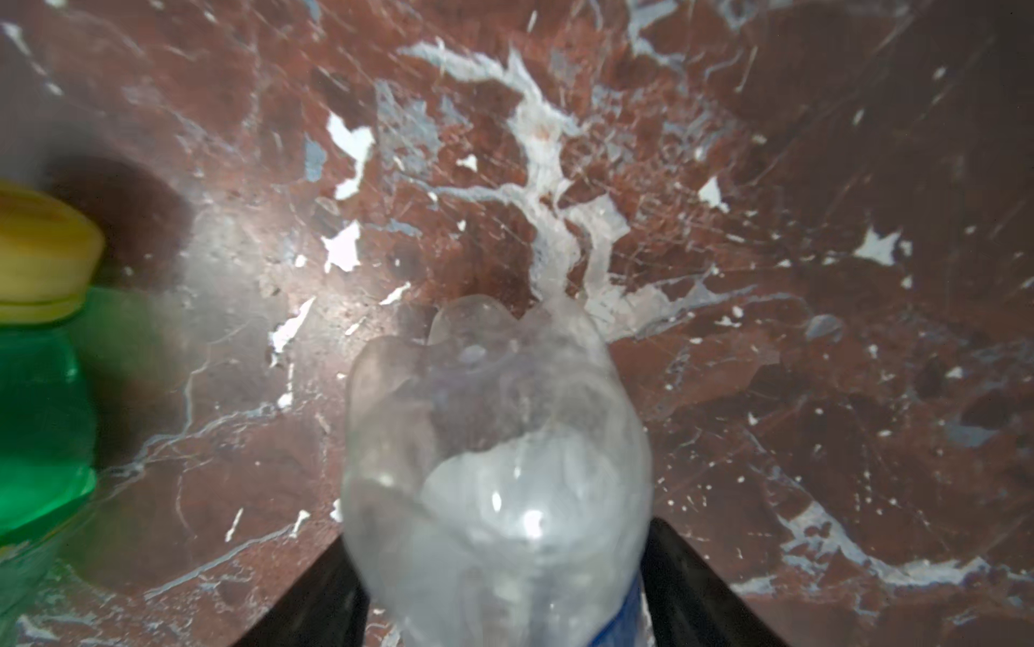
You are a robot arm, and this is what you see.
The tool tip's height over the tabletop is 2.4cm.
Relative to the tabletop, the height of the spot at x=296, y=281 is 0.0cm.
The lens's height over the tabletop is 9.5cm.
